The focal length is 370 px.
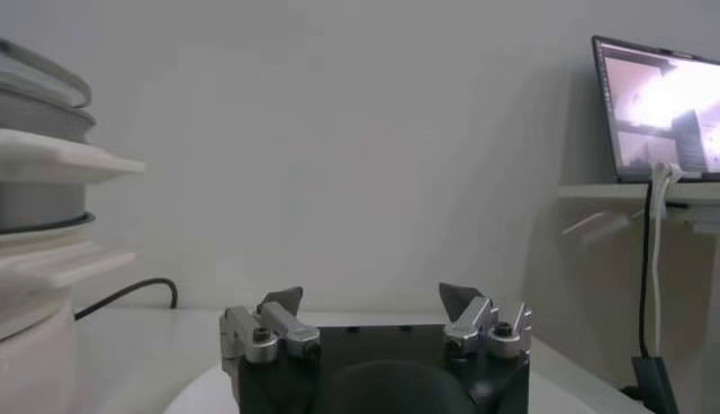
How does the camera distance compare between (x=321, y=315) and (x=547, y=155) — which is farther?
(x=547, y=155)

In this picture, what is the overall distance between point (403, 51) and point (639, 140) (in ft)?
1.31

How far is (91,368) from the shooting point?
340mm

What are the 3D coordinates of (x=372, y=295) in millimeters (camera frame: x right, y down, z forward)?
(16, 130, 589)

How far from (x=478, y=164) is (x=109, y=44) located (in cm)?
56.8

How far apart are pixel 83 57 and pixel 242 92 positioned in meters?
0.21

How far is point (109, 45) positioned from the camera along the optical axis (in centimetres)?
49.7

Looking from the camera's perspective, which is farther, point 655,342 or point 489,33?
point 489,33

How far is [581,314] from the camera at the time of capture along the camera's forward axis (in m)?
0.67

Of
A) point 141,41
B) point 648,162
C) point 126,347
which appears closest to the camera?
point 126,347

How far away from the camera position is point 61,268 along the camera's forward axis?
18.6 centimetres

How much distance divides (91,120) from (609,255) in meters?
0.78

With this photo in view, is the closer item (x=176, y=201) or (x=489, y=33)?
(x=176, y=201)

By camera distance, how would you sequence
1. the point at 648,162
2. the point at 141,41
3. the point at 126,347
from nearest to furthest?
the point at 126,347 → the point at 141,41 → the point at 648,162

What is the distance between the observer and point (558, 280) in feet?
2.15

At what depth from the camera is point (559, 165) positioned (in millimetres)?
647

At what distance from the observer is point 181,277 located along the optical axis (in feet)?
1.75

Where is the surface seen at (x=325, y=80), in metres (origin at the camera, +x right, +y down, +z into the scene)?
(-0.056, -0.200, 0.556)

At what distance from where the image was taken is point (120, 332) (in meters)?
0.42

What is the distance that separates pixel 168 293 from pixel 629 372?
812 mm

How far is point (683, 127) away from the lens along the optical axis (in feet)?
2.00

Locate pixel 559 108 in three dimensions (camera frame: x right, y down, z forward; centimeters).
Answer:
(34.2, -18.2, 63.9)

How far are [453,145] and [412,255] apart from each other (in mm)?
192
